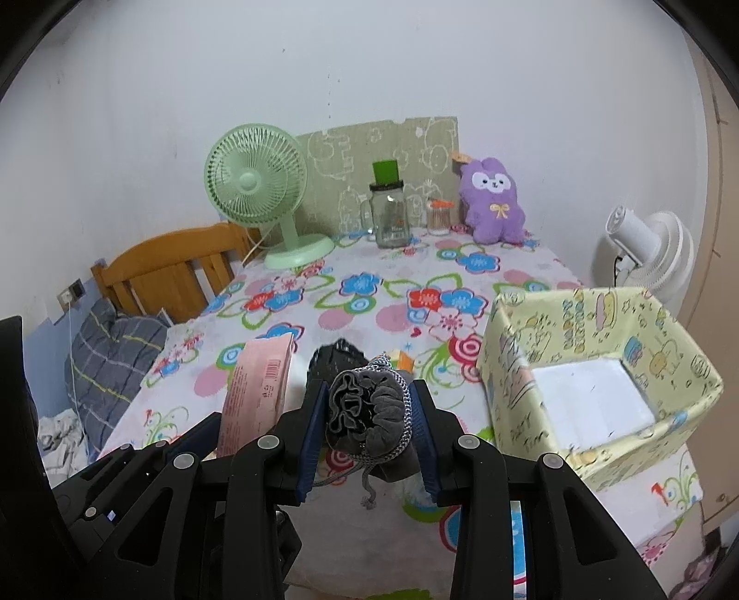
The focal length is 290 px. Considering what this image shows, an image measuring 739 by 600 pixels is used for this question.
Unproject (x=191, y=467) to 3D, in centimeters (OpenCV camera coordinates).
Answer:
(-5.0, 4.3, 6.1)

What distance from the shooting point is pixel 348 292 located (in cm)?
46.9

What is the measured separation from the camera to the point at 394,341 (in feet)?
1.152

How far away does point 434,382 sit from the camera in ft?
0.938

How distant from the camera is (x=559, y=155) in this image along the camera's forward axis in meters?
0.528

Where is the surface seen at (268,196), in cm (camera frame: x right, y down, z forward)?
(-18.5, -22.5, 47.9)

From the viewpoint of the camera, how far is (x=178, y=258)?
2.575 feet

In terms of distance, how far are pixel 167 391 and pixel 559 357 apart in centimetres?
49.9

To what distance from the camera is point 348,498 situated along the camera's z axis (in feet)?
0.646

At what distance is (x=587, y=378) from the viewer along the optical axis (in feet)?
0.749

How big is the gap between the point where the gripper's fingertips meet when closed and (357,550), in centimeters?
13.9

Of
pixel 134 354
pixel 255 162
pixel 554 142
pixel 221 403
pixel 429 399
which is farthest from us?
pixel 134 354

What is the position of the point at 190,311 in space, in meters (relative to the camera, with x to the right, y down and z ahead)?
(-0.654, -0.017, 0.913)

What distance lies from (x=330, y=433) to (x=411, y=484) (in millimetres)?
128

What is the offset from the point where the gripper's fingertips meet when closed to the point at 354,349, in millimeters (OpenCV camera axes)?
(-13, -4, 146)

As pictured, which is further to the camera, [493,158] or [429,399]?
[493,158]

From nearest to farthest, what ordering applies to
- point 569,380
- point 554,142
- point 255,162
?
point 569,380 < point 255,162 < point 554,142

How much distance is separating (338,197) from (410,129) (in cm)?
25.4

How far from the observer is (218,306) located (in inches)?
20.13

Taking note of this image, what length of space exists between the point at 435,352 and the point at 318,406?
0.244 m

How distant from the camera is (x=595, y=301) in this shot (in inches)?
8.31

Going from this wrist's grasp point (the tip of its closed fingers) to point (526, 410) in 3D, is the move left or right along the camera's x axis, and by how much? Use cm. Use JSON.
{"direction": "right", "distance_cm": 9.1}

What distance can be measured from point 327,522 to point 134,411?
0.333m

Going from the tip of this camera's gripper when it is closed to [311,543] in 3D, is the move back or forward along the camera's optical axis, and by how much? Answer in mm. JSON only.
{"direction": "forward", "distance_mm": 36}

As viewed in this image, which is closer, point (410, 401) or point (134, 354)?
point (410, 401)

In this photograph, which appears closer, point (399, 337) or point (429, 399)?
point (429, 399)

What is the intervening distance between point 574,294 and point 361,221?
1.931ft
